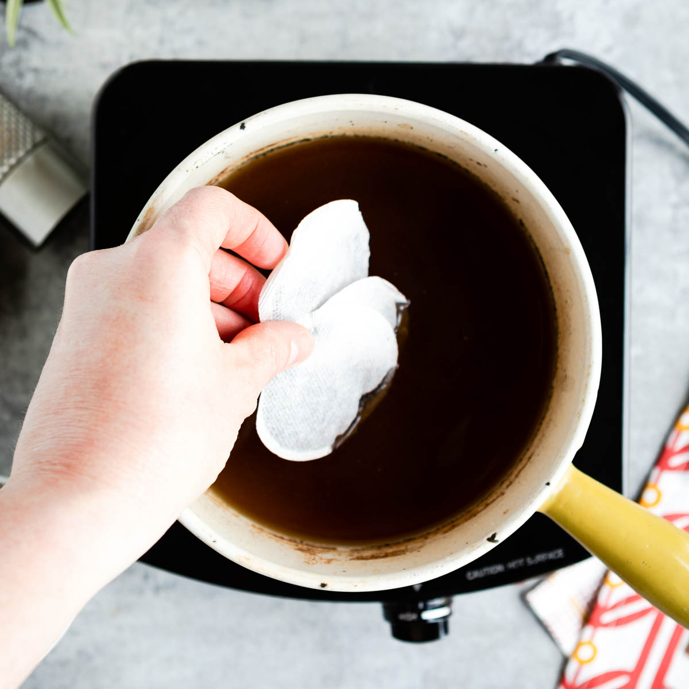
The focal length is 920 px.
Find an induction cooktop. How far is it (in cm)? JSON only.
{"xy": [475, 93], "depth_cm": 39.8}
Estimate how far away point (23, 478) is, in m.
0.280
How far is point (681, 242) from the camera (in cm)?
48.4
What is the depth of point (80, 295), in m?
0.304
